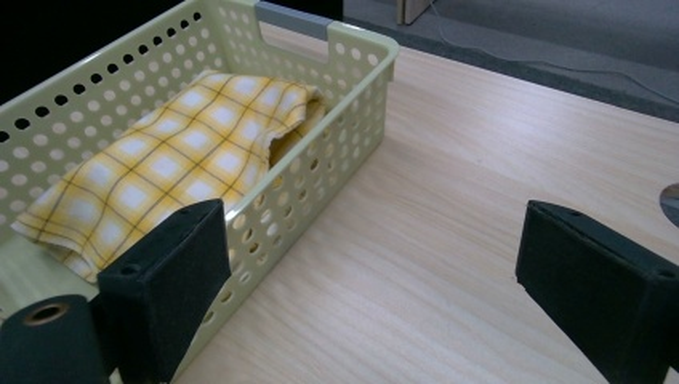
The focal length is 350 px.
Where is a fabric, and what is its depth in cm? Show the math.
Location: (189, 156)
Edge pixels: (58, 256), (293, 83)
Apparent span = sqrt((293 - 58)^2 + (256 - 83)^2) = 292 px
True span ≈ 21.6 cm
Distance from the camera = focal length * true span / apparent span = 350 * 21.6 / 292 = 25.9 cm
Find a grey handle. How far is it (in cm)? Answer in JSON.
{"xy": [290, 20], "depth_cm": 27.8}
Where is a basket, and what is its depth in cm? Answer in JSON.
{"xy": [69, 116], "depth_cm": 27.1}
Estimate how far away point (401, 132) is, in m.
0.303
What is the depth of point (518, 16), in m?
1.615
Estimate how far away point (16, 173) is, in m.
0.258
